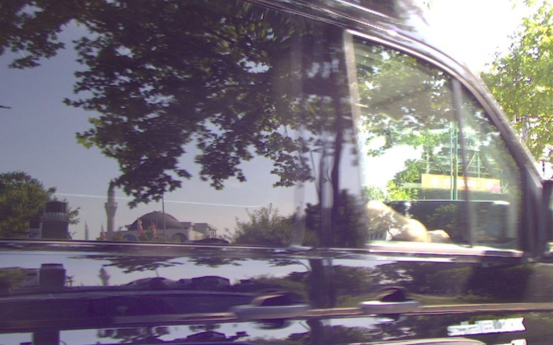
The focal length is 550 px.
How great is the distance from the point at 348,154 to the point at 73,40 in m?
0.87

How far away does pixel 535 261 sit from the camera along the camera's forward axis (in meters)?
2.07

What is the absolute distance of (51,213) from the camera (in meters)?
1.39

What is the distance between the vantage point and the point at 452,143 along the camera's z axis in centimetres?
201

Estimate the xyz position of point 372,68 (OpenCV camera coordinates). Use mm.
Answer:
(400, -407, 2289)

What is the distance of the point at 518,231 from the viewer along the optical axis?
2.19m

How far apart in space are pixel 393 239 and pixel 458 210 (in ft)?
1.05

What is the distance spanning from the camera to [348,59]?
2100mm

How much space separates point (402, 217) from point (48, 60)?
1.28 meters

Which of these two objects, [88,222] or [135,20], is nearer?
[88,222]

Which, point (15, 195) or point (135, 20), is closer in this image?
point (15, 195)

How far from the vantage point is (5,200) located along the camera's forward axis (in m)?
1.33

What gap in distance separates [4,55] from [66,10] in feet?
0.59

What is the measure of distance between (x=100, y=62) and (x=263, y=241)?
2.12 feet

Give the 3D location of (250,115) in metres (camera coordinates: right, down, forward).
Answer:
(-0.08, -0.17, 1.74)

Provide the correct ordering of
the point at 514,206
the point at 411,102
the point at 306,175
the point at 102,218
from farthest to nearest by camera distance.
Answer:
the point at 411,102 → the point at 514,206 → the point at 306,175 → the point at 102,218

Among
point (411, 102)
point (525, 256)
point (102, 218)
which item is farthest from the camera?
point (411, 102)

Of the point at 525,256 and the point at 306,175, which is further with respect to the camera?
the point at 525,256

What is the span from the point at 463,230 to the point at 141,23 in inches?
55.9

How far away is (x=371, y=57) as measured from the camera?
218cm

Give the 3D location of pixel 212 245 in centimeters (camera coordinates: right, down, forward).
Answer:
(-18, 20, 152)

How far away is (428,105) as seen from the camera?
98.8 inches

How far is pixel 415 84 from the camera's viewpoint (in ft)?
7.95
